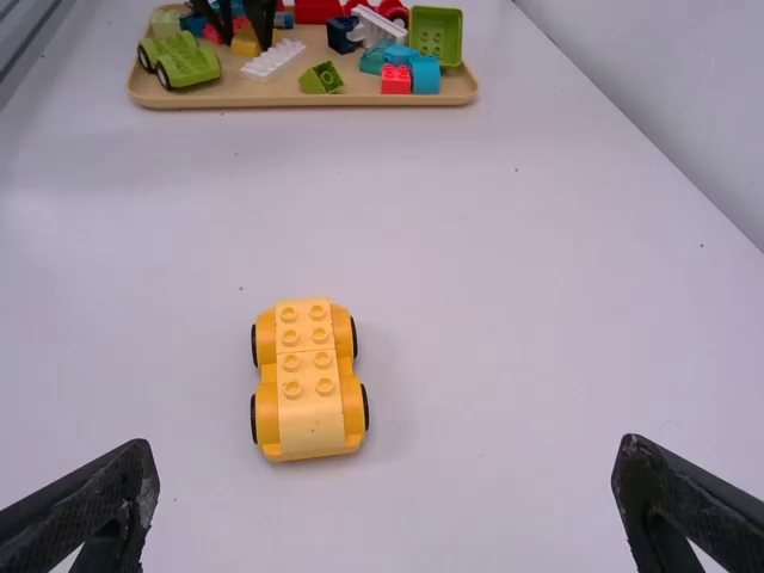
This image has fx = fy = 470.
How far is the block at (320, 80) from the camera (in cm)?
51.7
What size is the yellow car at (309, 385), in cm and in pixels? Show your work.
Real size ≈ 8.8 cm
Opposite edges: (309, 299), (309, 457)
Size in pixels = 457 - 299 = 158 px
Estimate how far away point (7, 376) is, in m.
0.27
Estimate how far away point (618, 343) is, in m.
0.32
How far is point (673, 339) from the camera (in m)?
0.33
